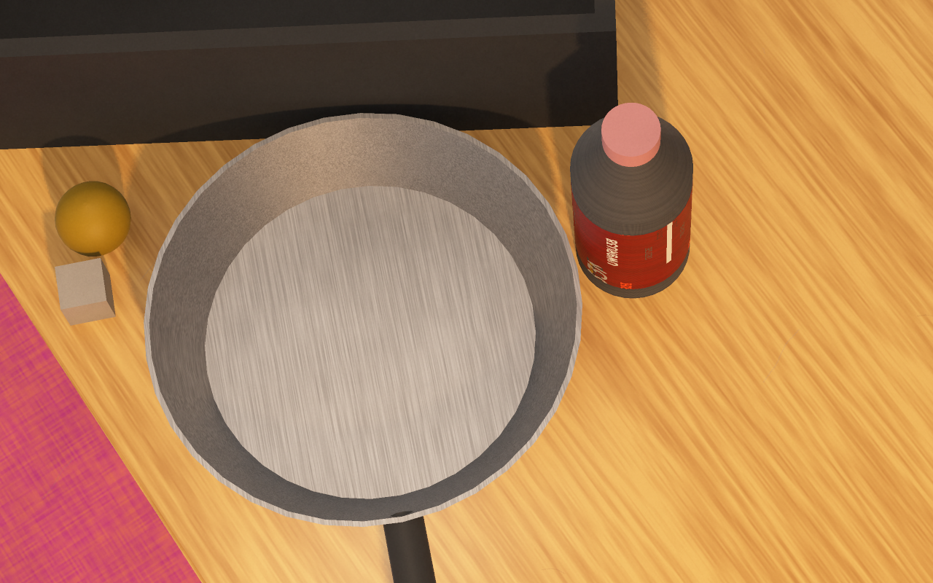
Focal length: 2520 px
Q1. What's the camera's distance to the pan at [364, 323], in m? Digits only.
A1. 1.41

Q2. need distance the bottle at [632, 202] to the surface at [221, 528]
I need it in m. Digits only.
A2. 0.29

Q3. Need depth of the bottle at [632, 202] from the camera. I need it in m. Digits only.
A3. 1.30

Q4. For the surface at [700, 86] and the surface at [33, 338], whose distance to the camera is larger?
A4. surface at [33, 338]

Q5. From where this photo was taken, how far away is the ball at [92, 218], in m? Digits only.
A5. 1.41

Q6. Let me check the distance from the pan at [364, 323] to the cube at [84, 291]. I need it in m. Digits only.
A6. 0.16

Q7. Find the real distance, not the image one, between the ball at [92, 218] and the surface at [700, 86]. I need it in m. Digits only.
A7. 0.36

